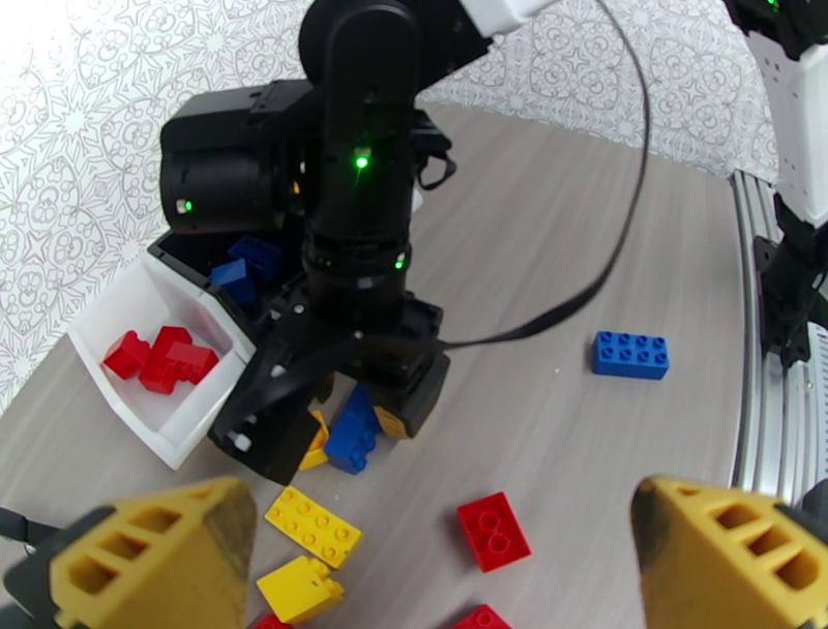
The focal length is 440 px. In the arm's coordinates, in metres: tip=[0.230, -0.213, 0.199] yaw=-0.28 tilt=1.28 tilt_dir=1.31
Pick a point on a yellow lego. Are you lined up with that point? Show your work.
Yellow lego: pixel (326, 536)
Where the gripper would land if lowered vertically: (455, 593)
Gap right in the picture ≈ -0.084 m
Gap up in the picture ≈ 0.037 m
Picture right, in the arm's axes = (cos(yaw), sin(yaw)) = (cos(-0.28), sin(-0.28)) = (0.961, -0.276)
Picture up, in the arm's axes = (-sin(yaw), cos(yaw)) = (0.276, 0.961)
Move = gap right × picture right + gap up × picture up = -0.084 × (0.961, -0.276) + 0.037 × (0.276, 0.961) = (-0.071, 0.059) m
New position = tip + move = (0.230, -0.213) + (-0.071, 0.059) = (0.159, -0.154) m
Distance to move = √((-0.071)² + 0.059²) = 0.092 m
Lined up (within 0.02 m)? 0.092 ≥ 0.02, so no
